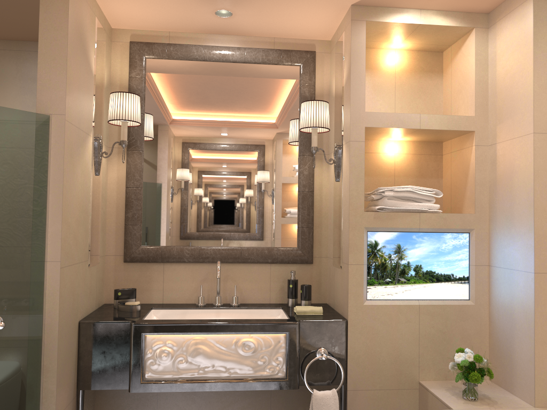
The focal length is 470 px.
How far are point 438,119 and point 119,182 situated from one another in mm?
1841

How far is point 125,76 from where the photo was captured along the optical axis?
2.84 metres

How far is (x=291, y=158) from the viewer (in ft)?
9.54

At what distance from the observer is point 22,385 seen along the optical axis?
399 centimetres

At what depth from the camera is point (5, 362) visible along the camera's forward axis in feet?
13.1

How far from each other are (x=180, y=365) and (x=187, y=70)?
5.56 feet

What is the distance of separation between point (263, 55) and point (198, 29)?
42 centimetres

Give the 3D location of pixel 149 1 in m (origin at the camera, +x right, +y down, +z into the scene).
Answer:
(-0.65, -1.07, 2.49)

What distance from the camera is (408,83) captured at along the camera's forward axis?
290 centimetres

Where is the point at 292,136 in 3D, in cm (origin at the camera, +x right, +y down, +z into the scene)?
(12, -42, 291)

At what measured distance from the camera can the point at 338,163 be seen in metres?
2.67

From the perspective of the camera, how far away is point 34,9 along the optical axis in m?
2.60

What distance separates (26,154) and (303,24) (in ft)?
10.5

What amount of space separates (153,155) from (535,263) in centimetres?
210

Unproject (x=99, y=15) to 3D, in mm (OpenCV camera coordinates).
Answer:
(-939, -1022, 2551)

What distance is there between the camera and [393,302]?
2.46 metres

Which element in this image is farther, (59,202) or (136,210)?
(136,210)

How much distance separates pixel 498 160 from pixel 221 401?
2001 millimetres

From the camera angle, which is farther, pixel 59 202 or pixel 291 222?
pixel 291 222

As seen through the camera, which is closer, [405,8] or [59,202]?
[59,202]

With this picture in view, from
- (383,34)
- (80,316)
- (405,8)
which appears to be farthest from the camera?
(383,34)

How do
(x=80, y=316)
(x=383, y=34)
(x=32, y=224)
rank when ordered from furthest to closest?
(x=32, y=224), (x=383, y=34), (x=80, y=316)

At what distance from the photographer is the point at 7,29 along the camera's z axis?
288cm
